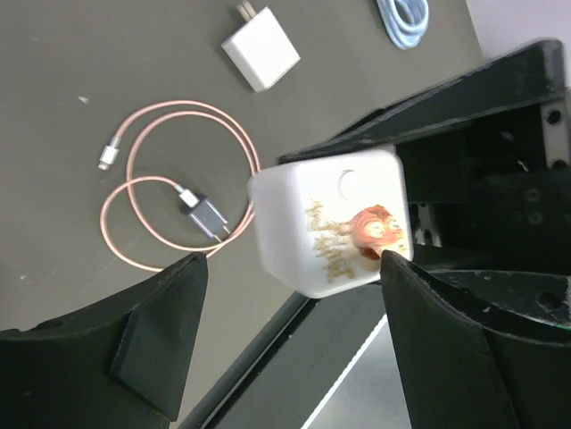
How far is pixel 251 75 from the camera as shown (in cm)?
34.5

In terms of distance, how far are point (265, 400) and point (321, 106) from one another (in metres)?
0.37

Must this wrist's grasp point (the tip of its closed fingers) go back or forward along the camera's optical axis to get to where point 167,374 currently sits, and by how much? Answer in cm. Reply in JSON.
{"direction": "back", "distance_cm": 4.5}

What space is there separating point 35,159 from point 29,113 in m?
0.04

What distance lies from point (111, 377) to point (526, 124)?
0.18m

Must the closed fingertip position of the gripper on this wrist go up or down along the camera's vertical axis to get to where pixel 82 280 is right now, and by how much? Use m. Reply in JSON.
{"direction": "down", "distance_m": 0.039}

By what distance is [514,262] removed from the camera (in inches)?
6.07

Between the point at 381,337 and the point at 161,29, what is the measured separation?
1.608ft

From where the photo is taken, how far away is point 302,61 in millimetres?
394

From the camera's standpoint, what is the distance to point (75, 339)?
0.06 metres

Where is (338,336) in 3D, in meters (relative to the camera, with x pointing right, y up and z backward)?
(0.067, -0.168, -0.482)

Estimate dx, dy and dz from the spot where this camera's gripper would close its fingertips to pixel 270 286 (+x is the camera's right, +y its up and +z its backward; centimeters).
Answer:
(-2.4, -6.6, -26.9)

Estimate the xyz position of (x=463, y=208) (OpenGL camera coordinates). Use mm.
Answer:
(91, 3, -182)

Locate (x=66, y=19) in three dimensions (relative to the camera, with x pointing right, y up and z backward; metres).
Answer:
(-0.179, 0.156, -0.275)

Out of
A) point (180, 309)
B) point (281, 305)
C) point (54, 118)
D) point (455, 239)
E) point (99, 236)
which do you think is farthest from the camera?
point (281, 305)

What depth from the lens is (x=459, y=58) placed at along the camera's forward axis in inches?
21.29

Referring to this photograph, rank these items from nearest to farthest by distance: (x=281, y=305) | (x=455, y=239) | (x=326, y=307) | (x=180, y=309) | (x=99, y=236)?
1. (x=180, y=309)
2. (x=455, y=239)
3. (x=99, y=236)
4. (x=281, y=305)
5. (x=326, y=307)

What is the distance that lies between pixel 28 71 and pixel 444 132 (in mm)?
305

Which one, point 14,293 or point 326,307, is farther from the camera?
point 326,307

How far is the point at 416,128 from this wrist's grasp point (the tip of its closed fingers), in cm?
8.1

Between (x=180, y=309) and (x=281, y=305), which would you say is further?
(x=281, y=305)

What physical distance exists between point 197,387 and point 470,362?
38.3cm

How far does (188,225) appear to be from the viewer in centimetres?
35.4

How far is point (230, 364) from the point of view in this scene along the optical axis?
40.5 centimetres

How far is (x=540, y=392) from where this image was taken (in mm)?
54

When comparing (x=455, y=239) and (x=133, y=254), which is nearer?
(x=455, y=239)

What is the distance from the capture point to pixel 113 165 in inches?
12.17
